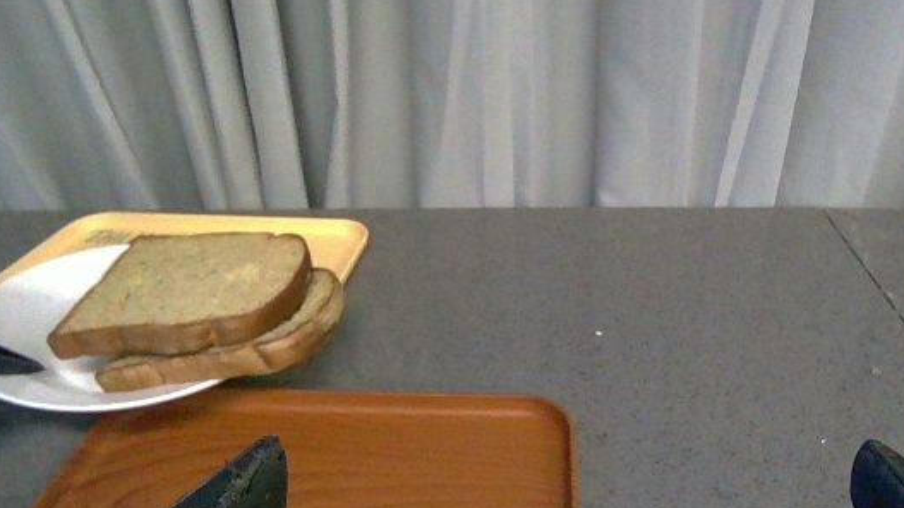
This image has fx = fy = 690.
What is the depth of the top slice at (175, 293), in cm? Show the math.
Real span: about 14.8 cm
Endpoints: (82, 297), (304, 288)
Span in pixels = sqrt((304 - 82)^2 + (297 - 288)^2) = 222 px
Depth = focal length * real span / span in pixels = 690 * 14.8 / 222 = 46.0 cm
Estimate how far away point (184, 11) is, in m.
0.609
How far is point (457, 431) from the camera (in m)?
0.435
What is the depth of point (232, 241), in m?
0.511
